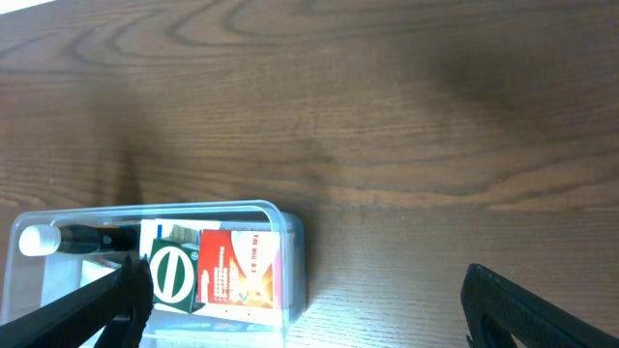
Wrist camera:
Q: Is the dark green Bayer box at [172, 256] still farther away than 3 inches along the line the tool tip is pointing?
A: Yes.
Q: Where is the white cap left-right relative to the gripper fingers, and how far? Roughly is fine.
A: About 10 inches left, I think.
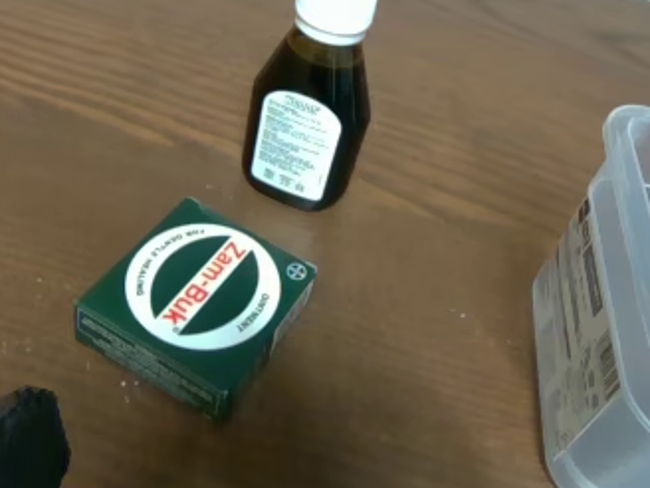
Q: Is the dark green Bayer box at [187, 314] still farther away than 2 inches along the line the tool tip is pointing?
A: Yes.
Q: Where is the dark green Bayer box left-right relative to the gripper fingers, and how far? Roughly is fine.
A: About 2 inches left, I think.
